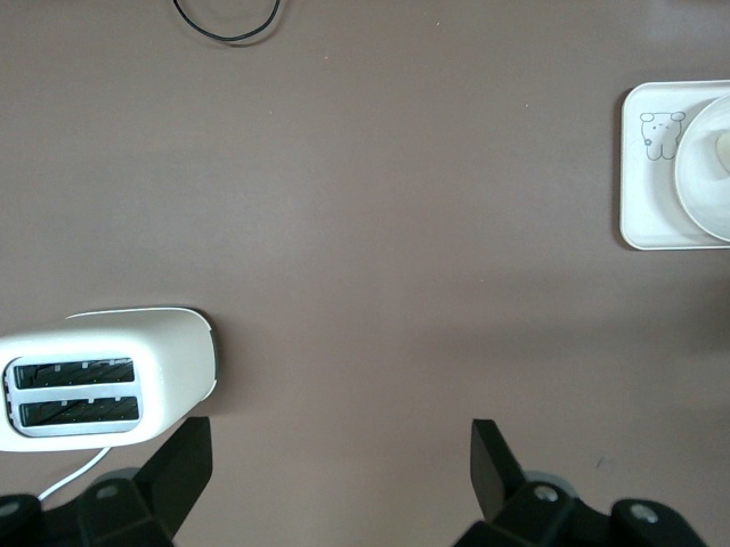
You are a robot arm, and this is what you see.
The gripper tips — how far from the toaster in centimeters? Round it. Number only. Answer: 43
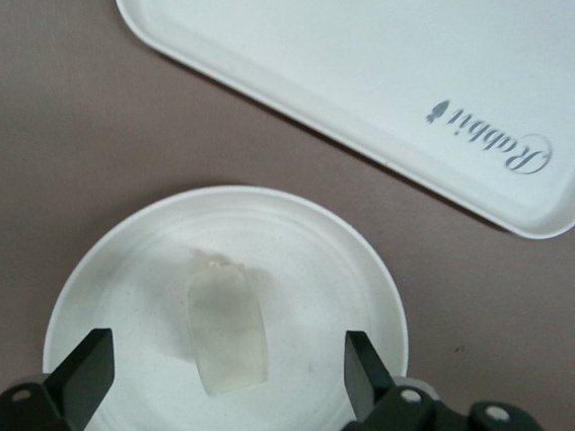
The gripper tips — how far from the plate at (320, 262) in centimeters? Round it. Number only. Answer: 8
